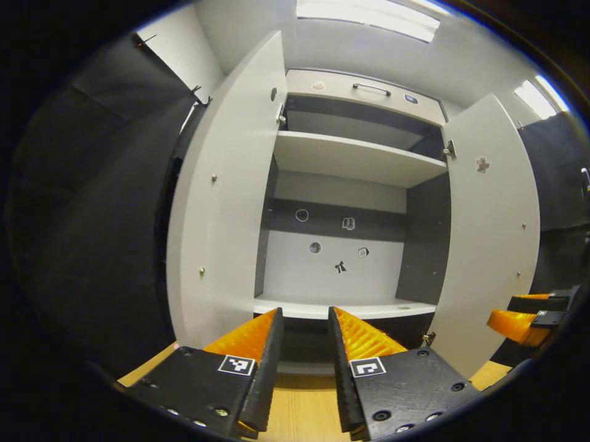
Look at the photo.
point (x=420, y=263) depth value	18.9 in
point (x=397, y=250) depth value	23.9 in
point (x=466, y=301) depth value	9.9 in
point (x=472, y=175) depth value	11.1 in
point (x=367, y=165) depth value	18.6 in
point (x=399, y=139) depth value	20.3 in
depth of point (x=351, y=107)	16.2 in
